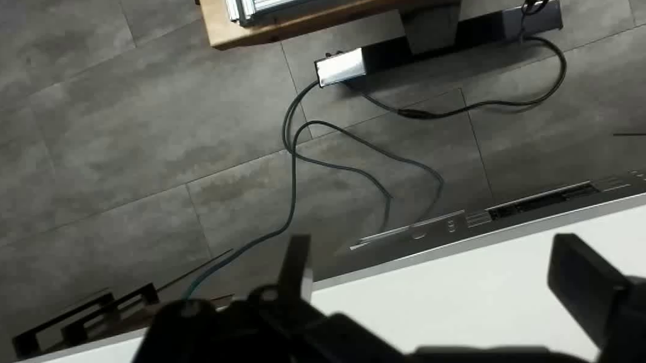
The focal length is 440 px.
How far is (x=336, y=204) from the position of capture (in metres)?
1.419

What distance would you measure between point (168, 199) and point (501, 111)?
1.125 metres

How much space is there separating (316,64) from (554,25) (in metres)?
0.655

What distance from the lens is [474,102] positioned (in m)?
1.279

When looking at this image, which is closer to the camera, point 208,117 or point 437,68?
point 437,68

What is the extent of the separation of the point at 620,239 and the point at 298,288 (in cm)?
40.7

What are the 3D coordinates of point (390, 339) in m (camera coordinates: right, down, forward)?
(0.074, 0.174, 0.481)

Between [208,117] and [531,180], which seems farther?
[208,117]

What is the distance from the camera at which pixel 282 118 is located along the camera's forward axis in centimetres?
142.6

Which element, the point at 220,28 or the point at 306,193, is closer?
the point at 220,28

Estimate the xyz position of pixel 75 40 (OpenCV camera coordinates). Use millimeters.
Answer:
(-839, -480, 1585)

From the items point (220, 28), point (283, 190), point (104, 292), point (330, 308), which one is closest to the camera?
point (330, 308)

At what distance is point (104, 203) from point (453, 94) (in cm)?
126.0

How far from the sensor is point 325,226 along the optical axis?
143.9cm

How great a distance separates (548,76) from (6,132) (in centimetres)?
185.2

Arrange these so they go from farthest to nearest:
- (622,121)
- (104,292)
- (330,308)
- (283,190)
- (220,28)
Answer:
(104,292), (283,190), (622,121), (220,28), (330,308)

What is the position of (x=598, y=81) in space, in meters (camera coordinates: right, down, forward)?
(0.759, -0.276, 1.192)

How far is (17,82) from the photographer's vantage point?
5.473 ft

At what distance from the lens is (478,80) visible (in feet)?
4.166

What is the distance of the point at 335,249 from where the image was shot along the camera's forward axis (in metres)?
1.439

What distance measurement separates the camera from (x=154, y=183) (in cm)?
158.0

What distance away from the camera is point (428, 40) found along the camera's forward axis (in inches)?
44.81

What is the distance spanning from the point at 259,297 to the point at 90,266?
181.5 centimetres
